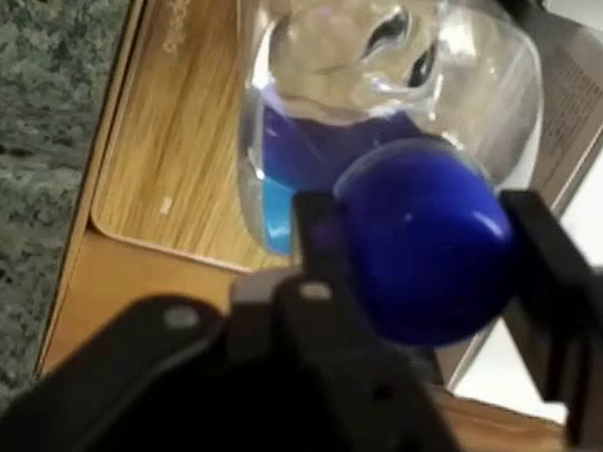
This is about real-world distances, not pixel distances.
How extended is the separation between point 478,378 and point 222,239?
0.387 ft

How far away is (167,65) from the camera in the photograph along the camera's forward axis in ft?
1.142

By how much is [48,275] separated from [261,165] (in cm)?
27.8

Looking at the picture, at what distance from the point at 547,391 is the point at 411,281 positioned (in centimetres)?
2.7

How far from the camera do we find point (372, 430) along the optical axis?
94mm

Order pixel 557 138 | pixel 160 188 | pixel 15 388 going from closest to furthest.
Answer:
pixel 557 138
pixel 160 188
pixel 15 388

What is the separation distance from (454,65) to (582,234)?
155mm

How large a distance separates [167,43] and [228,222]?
83 millimetres

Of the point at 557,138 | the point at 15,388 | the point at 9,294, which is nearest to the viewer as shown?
the point at 557,138

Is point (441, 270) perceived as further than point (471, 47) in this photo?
No

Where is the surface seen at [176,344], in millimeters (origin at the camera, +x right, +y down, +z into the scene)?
(-16, 15, 115)

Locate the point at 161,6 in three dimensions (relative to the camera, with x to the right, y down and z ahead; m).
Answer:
(-0.052, -0.081, 0.336)

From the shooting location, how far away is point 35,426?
0.325ft

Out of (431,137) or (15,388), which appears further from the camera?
(15,388)

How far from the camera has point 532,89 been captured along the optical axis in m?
0.201

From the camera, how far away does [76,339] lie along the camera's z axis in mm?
328

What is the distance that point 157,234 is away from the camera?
0.388 metres

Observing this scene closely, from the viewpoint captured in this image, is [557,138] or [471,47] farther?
[557,138]

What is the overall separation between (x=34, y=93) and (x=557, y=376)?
432 mm

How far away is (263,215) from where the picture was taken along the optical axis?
212 millimetres

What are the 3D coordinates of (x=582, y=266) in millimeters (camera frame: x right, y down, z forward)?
(42, 6, 142)

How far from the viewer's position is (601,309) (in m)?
0.129

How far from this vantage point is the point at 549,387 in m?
0.148
